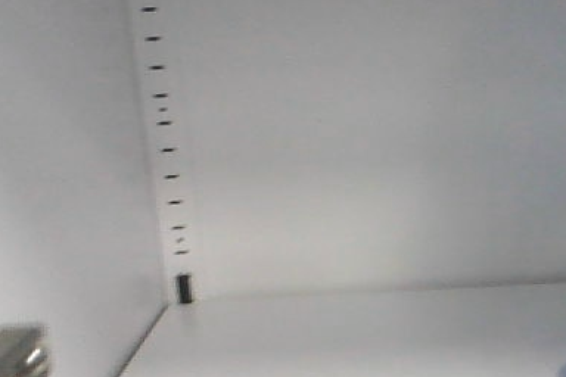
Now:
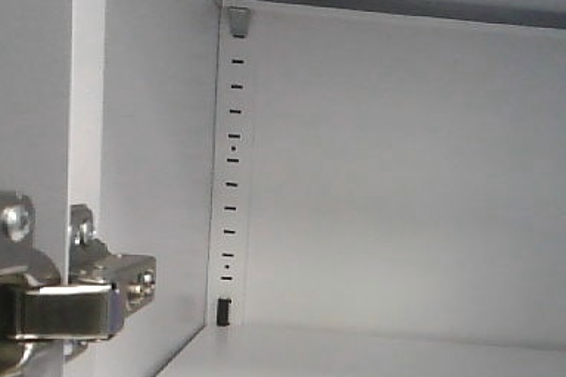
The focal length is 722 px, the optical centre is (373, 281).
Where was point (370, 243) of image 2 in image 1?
[330, 194]
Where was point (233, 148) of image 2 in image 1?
[162, 109]
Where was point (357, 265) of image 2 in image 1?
[319, 220]
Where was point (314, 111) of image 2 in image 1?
[247, 55]
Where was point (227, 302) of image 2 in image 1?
[188, 277]
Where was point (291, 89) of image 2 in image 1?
[216, 33]
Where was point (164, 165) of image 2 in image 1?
[77, 154]
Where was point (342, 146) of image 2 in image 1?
[284, 91]
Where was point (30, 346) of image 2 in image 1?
out of view
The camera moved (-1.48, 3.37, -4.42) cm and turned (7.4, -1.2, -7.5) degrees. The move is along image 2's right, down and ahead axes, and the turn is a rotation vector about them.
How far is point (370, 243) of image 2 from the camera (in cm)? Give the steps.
Match in image 1: (330, 194)
Lens distortion: small
Without the rotation = (330, 194) rotated by (-7.4, 1.2, 7.5) degrees = (351, 284)
Shift in y = 284 - 243 = 41 px
Pixels from centre = 284 - 281 = 3 px
Depth = (focal length * move down - pixels from centre * move ahead) / shift = (722 * 3.37 - 3 * (-4.42)) / 41 = (2433.14 - (-13.26)) / 41 = 2446.4 / 41 = 59.7 cm
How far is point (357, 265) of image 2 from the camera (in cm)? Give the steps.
Match in image 1: (319, 220)
Lens distortion: small
Without the rotation = (319, 220) rotated by (-7.4, 1.2, 7.5) degrees = (337, 308)
Shift in y = 308 - 265 = 43 px
Pixels from centre = 308 - 281 = 27 px
Depth = (focal length * move down - pixels from centre * move ahead) / shift = (722 * 3.37 - 27 * (-4.42)) / 43 = (2433.14 - (-119.34)) / 43 = 2552.48 / 43 = 59.4 cm
